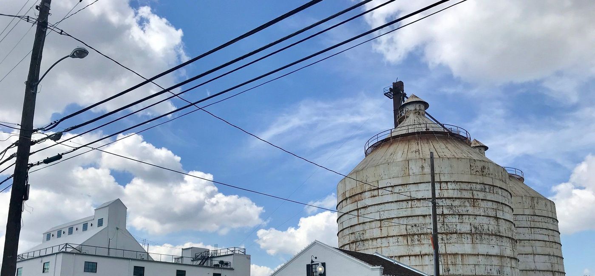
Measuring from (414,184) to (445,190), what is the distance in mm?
2420

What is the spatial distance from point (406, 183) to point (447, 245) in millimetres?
5601

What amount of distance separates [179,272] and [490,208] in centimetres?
2948

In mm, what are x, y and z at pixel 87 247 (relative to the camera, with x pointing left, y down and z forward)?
(20159, 10538, 48688)

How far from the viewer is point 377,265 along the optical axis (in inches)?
1231

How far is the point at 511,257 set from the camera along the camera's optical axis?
130 feet

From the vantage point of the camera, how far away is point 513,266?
3966cm

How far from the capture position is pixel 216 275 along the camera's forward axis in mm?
53062

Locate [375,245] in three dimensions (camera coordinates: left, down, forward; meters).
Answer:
(-6.07, 8.35, 39.50)

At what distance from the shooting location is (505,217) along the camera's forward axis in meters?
40.7

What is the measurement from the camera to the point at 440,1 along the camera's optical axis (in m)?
11.1

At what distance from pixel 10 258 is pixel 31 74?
587 centimetres

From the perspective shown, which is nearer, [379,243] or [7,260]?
[7,260]

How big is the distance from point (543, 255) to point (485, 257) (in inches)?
737

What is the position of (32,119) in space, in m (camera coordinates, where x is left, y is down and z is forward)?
(8.34, -0.57, 15.95)

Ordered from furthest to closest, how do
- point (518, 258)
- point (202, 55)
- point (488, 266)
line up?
1. point (518, 258)
2. point (488, 266)
3. point (202, 55)

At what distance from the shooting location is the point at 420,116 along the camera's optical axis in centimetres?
4938

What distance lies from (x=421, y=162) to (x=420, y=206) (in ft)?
11.6

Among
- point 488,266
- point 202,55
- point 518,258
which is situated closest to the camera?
point 202,55

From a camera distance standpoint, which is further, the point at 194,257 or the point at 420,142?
the point at 194,257

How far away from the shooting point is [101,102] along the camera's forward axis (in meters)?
14.5

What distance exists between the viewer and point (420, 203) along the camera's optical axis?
38.8m

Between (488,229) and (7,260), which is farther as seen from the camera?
(488,229)
